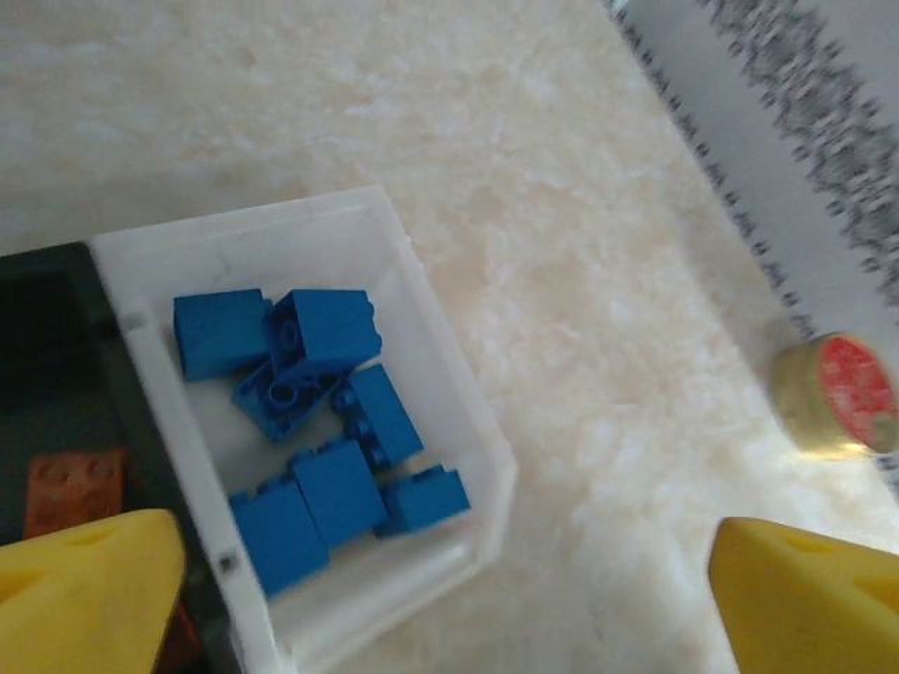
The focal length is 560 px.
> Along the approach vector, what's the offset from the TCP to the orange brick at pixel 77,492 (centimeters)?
roughly 9.6 cm
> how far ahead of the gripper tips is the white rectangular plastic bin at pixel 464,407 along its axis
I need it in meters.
roughly 0.131 m
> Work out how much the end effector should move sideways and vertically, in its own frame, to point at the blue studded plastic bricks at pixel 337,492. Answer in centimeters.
left 4.7 cm / down 9.4 cm
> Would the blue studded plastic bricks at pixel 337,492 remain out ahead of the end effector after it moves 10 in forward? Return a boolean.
false
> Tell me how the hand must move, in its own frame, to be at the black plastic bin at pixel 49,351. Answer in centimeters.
left 16.7 cm / down 3.4 cm / forward 13.6 cm
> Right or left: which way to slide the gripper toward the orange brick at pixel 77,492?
left
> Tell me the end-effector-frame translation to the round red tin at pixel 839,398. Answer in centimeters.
right 29.5 cm / down 14.5 cm / forward 28.1 cm
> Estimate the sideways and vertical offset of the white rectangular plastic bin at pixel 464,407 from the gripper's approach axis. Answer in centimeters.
right 0.8 cm / down 5.7 cm
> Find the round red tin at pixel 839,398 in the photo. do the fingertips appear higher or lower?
lower
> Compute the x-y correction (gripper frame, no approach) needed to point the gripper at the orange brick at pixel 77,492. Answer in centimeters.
left 14.4 cm / down 7.5 cm
